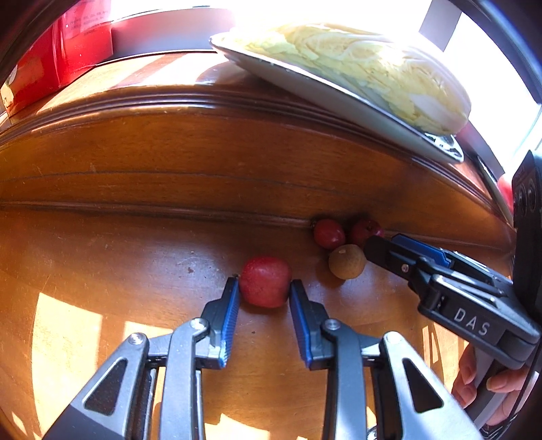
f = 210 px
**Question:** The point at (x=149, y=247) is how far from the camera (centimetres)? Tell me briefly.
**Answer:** Looking through the camera, the point at (x=149, y=247) is about 13.3 centimeters away.

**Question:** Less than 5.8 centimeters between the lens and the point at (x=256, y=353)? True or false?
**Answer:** false

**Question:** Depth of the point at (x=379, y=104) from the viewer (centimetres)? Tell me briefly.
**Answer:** Relative to the camera, the point at (x=379, y=104) sits at a depth of 7.9 centimeters.

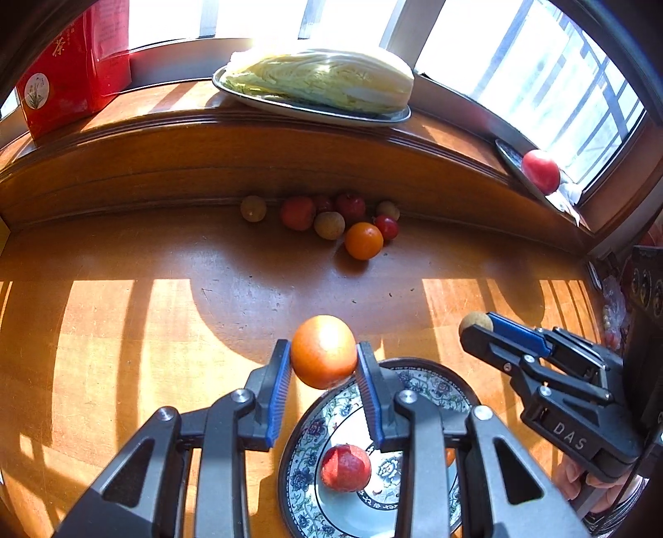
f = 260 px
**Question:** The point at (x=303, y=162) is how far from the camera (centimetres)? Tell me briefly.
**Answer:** Looking through the camera, the point at (x=303, y=162) is about 20.4 centimeters away.

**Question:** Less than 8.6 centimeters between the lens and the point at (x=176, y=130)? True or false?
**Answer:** false

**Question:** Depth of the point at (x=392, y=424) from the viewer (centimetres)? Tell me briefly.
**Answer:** Relative to the camera, the point at (x=392, y=424) sits at a depth of 6.9 centimeters.

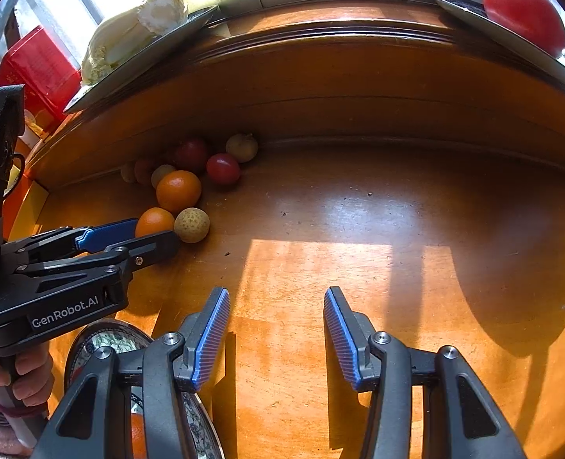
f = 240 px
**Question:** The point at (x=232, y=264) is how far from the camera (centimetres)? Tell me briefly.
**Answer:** Looking through the camera, the point at (x=232, y=264) is about 15.3 centimeters away.

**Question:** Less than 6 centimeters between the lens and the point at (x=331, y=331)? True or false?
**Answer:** false

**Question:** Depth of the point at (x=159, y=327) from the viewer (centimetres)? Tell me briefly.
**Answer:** Relative to the camera, the point at (x=159, y=327) sits at a depth of 14.5 centimeters.

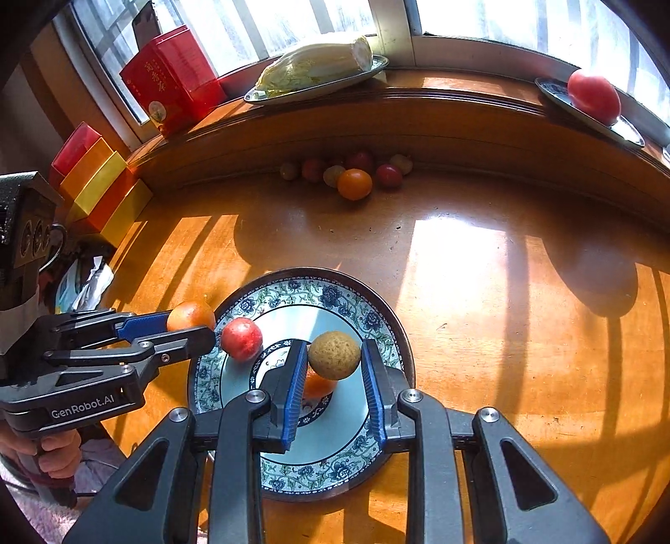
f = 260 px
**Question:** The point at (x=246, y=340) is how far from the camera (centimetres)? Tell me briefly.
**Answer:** Looking through the camera, the point at (x=246, y=340) is about 17.7 centimeters away.

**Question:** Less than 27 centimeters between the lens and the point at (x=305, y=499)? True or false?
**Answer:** true

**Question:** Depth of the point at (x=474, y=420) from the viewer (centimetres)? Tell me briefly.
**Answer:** Relative to the camera, the point at (x=474, y=420) sits at a depth of 6.6 centimeters.

